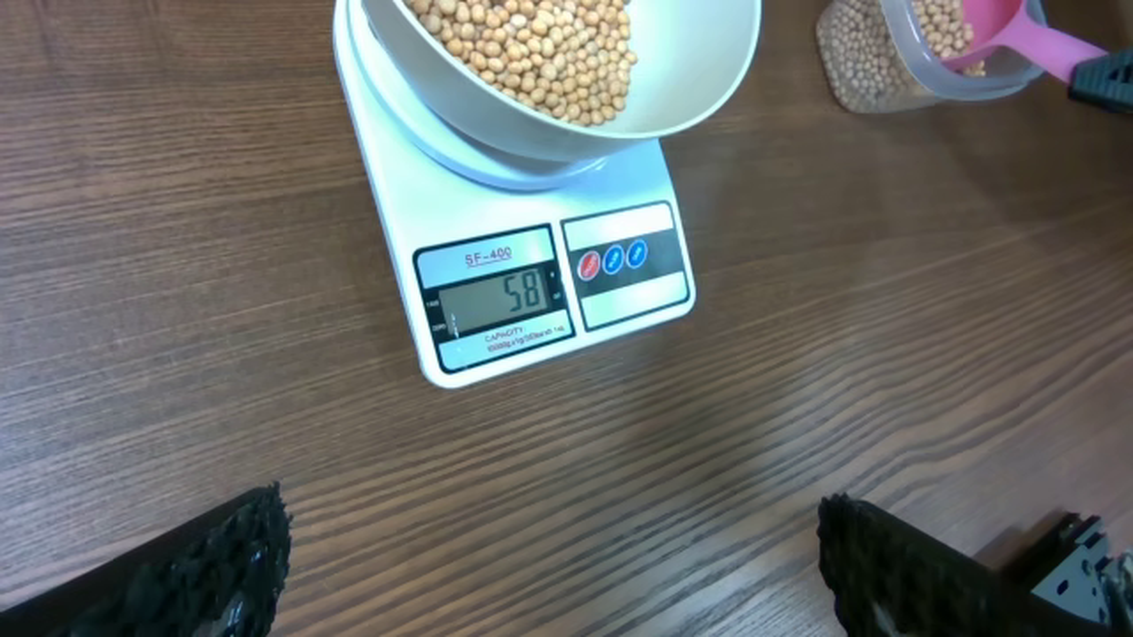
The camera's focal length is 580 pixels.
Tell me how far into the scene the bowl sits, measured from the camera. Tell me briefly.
Looks like 10.3 inches.

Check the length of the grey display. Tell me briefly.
1.9 inches end to end.

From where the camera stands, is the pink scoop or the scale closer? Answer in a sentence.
The scale is nearer.

